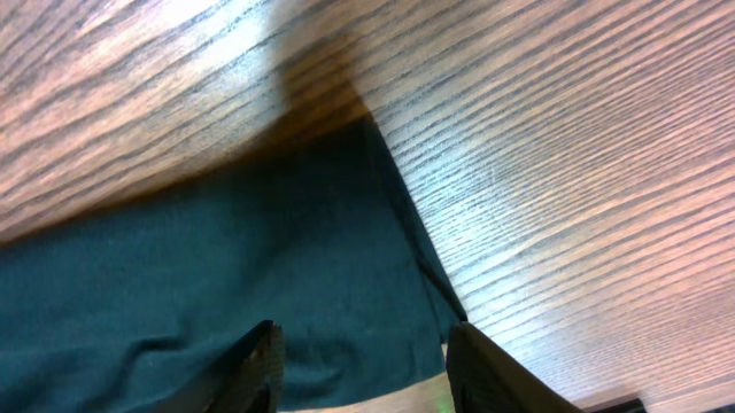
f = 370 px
**Question:** Looking at this frame, should the TCP go left to align with the black fabric at column 284, row 241? (yes/no)
**Answer:** yes

**Question:** find the forward offset of the black fabric at column 284, row 241 from the fingertips along the gripper's pointing direction
**Answer:** 7.1cm

